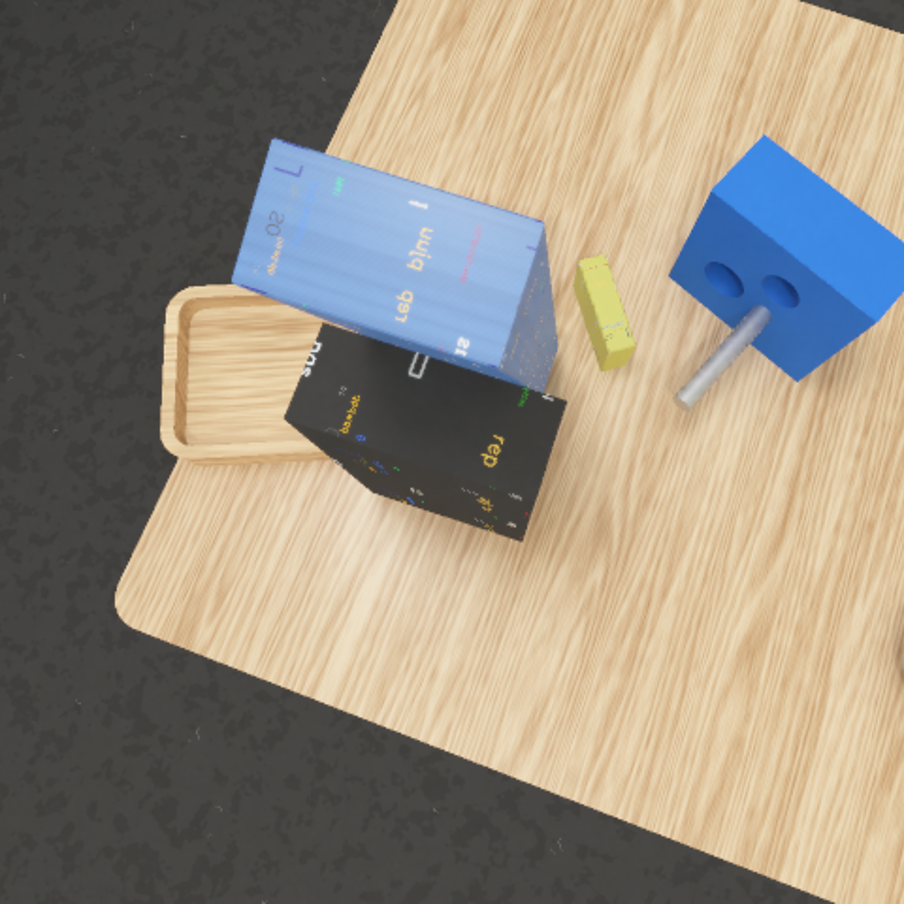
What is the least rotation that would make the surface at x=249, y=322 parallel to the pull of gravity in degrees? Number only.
90
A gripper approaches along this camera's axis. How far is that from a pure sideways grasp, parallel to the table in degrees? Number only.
77
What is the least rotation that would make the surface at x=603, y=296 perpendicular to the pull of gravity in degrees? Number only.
1
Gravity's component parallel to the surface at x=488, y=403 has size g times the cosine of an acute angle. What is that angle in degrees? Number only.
90
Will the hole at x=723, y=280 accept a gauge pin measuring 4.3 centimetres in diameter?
no
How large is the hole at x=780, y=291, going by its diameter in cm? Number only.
2.1
